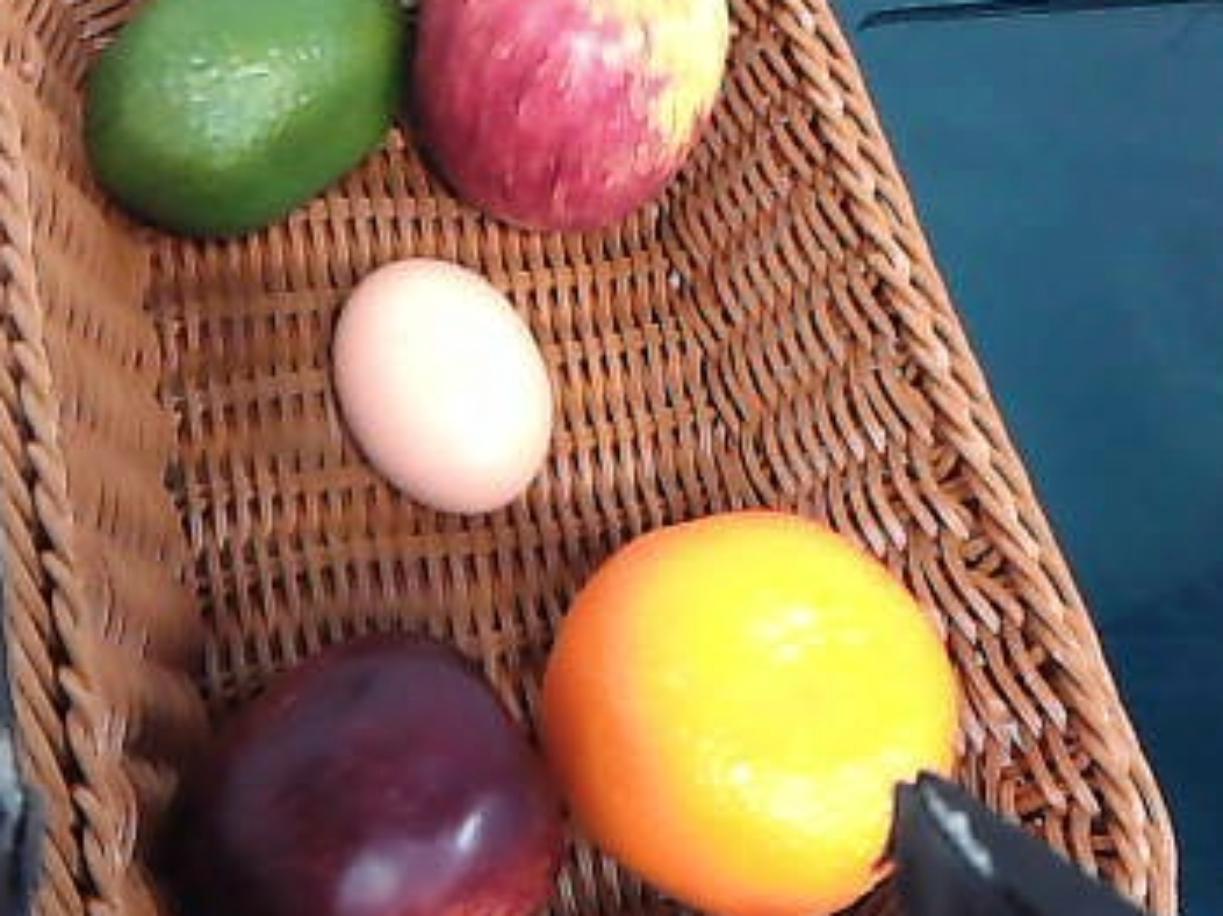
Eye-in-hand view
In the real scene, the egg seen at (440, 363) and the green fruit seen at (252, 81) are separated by 73 mm, point to point.
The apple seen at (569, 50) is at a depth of 334 mm.
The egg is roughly 42 mm across.
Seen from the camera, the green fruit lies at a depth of 336 mm.
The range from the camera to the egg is 326 mm.
